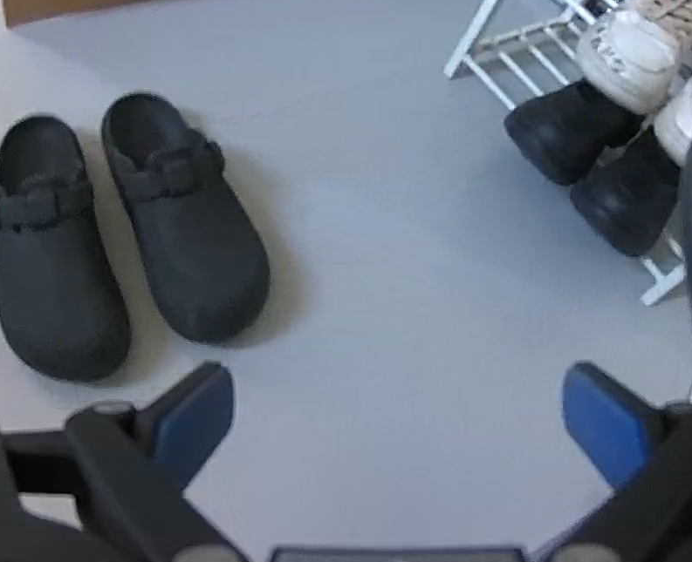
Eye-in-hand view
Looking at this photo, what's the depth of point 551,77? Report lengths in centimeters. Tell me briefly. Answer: From the viewpoint of this photo, point 551,77 is 88.6 cm away.
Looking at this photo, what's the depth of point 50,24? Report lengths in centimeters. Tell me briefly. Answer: From the viewpoint of this photo, point 50,24 is 71.5 cm away.
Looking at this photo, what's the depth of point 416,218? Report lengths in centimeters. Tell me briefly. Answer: From the viewpoint of this photo, point 416,218 is 71.2 cm away.
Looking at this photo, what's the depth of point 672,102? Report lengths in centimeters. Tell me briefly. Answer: From the viewpoint of this photo, point 672,102 is 54.7 cm away.
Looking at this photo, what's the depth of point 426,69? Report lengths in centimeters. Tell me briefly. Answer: From the viewpoint of this photo, point 426,69 is 83.4 cm away.
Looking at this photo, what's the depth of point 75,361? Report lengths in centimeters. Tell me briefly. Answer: From the viewpoint of this photo, point 75,361 is 50.0 cm away.
